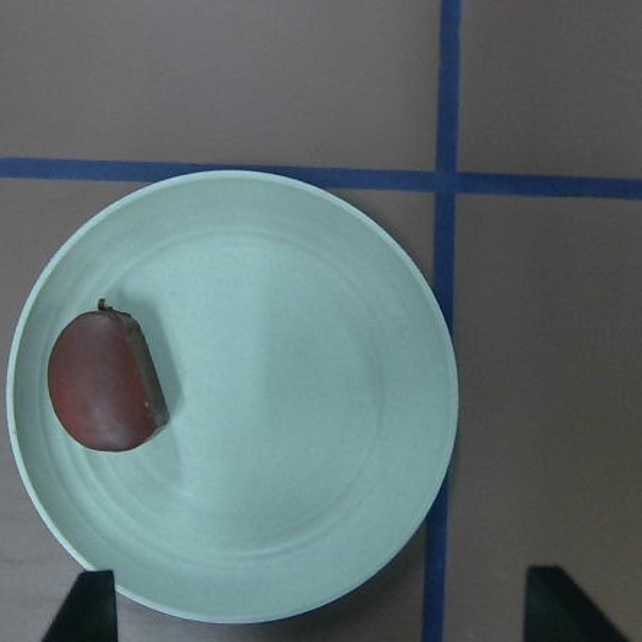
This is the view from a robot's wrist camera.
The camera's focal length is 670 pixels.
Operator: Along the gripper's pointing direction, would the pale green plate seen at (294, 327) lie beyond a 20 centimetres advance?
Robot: No
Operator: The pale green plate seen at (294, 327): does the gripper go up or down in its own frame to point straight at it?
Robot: Up
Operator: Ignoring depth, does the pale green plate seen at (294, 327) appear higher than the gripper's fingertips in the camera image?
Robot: Yes
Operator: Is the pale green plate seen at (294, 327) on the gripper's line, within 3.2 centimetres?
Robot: No
